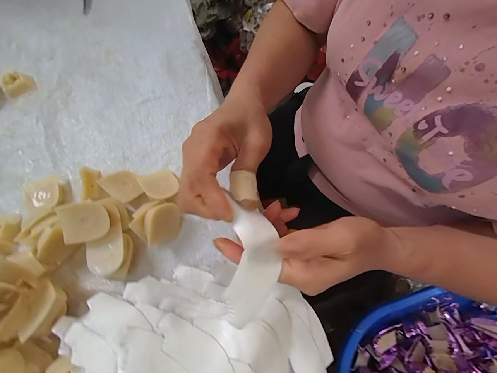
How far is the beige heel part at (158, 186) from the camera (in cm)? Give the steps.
Endpoints: (138, 182), (179, 182)
Actual span ≈ 4.8 cm
Span in pixels = 179 − 138 = 41 px
Focal length ≈ 240 px
Depth = focal length × actual span ÷ span in pixels = 240 × 4.8 ÷ 41 = 28.1 cm
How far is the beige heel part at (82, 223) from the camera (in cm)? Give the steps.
Endpoints: (59, 226), (108, 215)
Actual span ≈ 5.0 cm
Span in pixels = √((108 − 59)² + (226 − 215)²) = 50 px
Depth = focal length × actual span ÷ span in pixels = 240 × 5.0 ÷ 50 = 24.0 cm
